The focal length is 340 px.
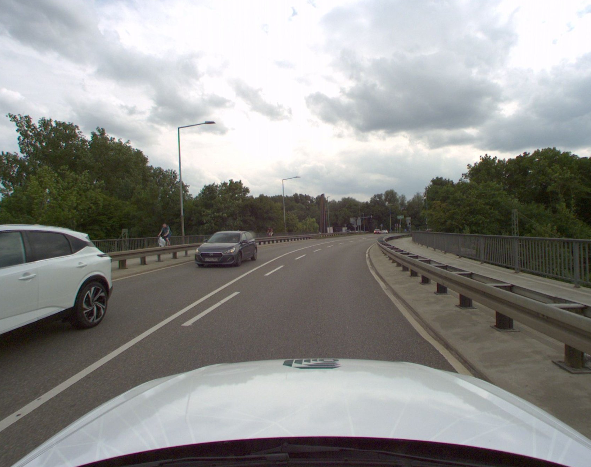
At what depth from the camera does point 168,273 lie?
1190 cm

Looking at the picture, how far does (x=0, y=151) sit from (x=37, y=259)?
3140 inches

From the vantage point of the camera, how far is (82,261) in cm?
528

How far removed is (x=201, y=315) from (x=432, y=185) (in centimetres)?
7071

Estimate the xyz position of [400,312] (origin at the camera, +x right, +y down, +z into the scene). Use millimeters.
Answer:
(1917, 1425, 6190)

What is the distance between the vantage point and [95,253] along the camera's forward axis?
222 inches

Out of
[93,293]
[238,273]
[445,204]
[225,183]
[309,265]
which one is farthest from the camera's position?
[445,204]

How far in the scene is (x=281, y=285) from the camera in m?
9.26

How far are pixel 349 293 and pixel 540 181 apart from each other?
245 ft

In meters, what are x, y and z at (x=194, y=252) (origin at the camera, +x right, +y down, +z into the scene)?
(-6.00, 1.12, 20.41)

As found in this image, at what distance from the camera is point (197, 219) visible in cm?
4818

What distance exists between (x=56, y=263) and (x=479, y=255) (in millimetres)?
12047

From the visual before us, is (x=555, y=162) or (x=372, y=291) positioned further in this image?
(x=555, y=162)

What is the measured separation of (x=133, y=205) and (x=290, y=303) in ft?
174

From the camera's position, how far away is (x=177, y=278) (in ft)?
34.6

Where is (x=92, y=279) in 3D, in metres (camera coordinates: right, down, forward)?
(-3.17, 0.71, 5.43)

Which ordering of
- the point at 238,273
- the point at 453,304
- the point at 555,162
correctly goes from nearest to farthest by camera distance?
the point at 453,304 < the point at 238,273 < the point at 555,162

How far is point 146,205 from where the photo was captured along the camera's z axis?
54387mm

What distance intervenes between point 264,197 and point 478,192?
3779cm

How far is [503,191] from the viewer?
57302mm

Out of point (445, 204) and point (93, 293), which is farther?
point (445, 204)

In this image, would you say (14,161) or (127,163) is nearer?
(14,161)

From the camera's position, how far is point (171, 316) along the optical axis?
19.7 ft
